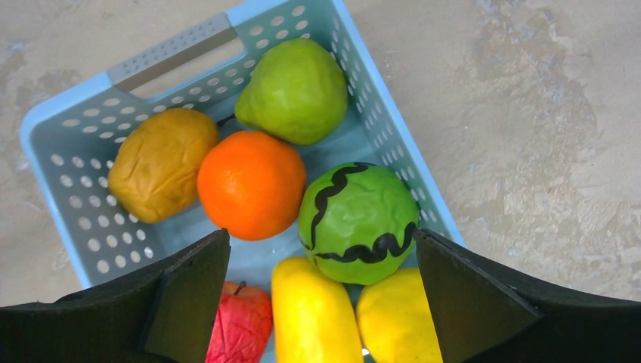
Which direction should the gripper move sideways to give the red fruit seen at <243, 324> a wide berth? Right.
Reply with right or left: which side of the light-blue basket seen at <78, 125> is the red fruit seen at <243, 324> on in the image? Right.
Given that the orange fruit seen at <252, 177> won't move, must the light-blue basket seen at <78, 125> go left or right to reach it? Right.
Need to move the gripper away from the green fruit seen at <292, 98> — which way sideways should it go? Right.
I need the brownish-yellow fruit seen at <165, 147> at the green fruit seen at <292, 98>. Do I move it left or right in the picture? Right.
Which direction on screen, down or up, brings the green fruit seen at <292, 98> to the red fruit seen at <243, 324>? Down.
